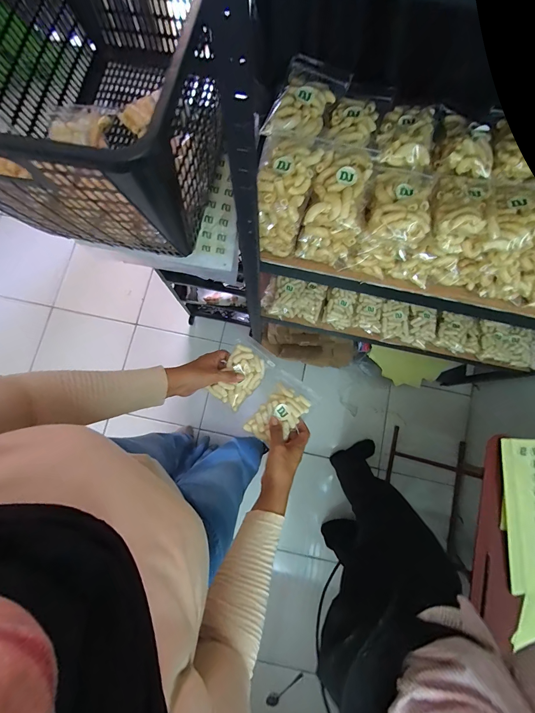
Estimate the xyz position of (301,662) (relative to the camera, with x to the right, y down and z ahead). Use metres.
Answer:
(0.129, 1.164, 1.170)

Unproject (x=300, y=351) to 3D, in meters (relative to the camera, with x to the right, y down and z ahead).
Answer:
(0.126, -0.020, 1.172)

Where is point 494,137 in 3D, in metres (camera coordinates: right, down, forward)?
(0.350, -0.338, 0.474)

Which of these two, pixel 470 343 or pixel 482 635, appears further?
pixel 470 343

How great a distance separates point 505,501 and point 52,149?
98.3 cm

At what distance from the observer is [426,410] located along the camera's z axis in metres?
1.32

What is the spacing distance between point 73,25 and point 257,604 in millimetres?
1052

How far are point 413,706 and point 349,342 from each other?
3.342 ft

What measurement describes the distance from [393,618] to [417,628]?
0.116 feet

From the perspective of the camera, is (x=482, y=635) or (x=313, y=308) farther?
(x=313, y=308)

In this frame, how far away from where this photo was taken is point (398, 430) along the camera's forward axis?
4.331 ft

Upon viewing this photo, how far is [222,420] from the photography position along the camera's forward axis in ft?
4.39

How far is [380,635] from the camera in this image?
47.8 centimetres

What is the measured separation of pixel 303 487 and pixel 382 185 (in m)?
1.33

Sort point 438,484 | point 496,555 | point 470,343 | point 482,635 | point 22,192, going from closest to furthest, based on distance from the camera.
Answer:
1. point 22,192
2. point 482,635
3. point 496,555
4. point 470,343
5. point 438,484

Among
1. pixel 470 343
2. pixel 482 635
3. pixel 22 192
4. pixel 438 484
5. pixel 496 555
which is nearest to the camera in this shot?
pixel 22 192

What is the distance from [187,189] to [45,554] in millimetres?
439

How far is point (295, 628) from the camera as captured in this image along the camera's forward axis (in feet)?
4.03

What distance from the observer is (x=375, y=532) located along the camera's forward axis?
69.0 cm

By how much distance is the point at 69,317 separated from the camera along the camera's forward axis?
1421 millimetres

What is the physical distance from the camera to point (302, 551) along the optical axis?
4.161 feet

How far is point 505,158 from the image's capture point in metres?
0.45

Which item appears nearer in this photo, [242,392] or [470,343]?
[242,392]
